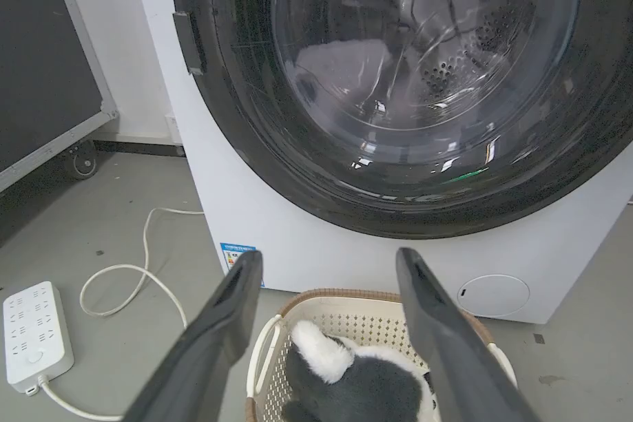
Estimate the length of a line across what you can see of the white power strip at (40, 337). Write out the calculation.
Physical size ≈ 10.9 cm
Edges: (5, 346), (66, 332)
Size in the image = √((66 − 5)² + (346 − 332)²) = 63 px
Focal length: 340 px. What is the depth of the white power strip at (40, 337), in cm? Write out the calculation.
Distance = focal length × physical size ÷ size in the image = 340 × 10.9 ÷ 63 = 58.8 cm
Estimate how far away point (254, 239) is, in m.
0.579
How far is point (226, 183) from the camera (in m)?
0.512
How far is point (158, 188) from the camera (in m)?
1.023
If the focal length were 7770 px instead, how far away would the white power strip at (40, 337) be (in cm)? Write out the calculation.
Distance = focal length × physical size ÷ size in the image = 7770 × 10.9 ÷ 63 = 1344.3 cm
